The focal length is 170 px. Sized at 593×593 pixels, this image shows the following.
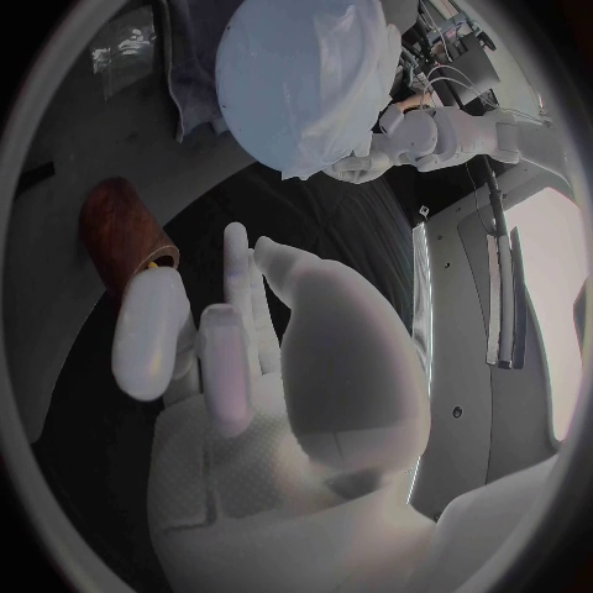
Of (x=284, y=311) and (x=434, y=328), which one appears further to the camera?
(x=434, y=328)

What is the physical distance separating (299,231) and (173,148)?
70.6cm

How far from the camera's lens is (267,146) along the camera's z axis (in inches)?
5.16

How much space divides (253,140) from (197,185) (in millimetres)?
203

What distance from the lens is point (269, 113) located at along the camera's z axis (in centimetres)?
10.1

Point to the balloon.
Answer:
(309, 80)

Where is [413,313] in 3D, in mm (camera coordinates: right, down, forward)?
(1296, 148, 1496)

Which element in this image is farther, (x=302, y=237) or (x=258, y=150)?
(x=302, y=237)

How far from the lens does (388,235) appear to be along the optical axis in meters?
1.553

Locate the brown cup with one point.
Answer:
(122, 227)

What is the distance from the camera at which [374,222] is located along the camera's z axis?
4.667 ft

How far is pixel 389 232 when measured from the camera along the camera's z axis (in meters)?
1.592

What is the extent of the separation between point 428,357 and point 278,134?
1.639 m

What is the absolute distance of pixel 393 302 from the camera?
1.274 metres

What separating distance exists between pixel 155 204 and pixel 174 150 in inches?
3.08

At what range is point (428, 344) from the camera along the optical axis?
1.181 meters

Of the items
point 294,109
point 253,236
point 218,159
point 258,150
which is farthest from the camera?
point 253,236

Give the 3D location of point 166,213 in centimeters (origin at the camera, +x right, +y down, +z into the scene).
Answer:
(-22.2, -11.7, 23.1)

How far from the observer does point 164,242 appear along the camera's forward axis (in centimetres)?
13.3
